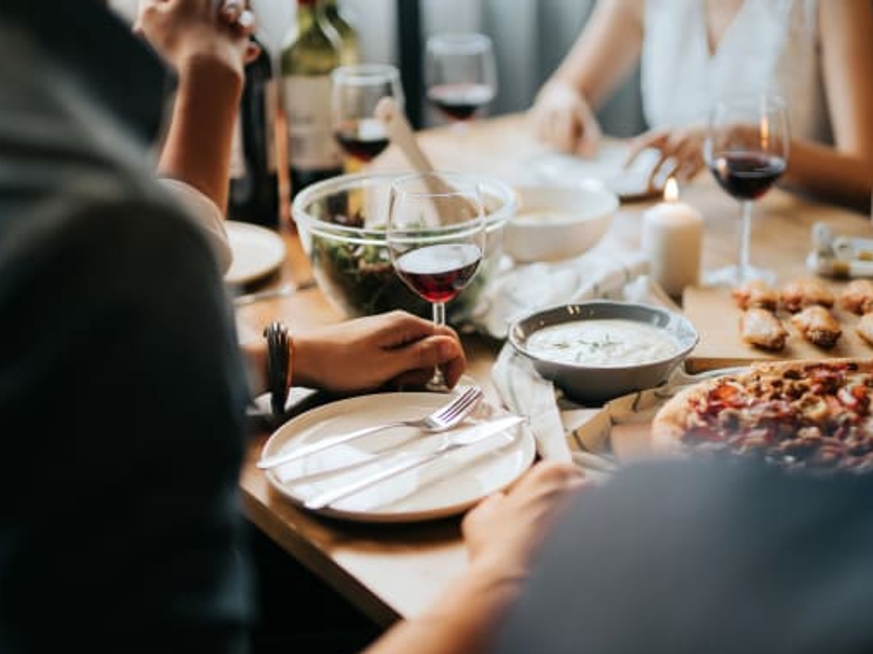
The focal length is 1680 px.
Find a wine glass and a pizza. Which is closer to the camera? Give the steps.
Wine glass: at (436, 238), depth ≈ 152.5 cm
Pizza: at (846, 419), depth ≈ 136.6 cm
Comparison: 136.6 < 152.5
Answer: pizza
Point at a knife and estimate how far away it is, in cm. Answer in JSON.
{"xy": [417, 460], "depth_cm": 135.3}
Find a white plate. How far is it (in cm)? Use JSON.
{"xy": [367, 451], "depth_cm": 137.7}
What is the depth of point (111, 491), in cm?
95.2
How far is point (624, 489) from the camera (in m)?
1.004
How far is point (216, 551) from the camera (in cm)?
100.3
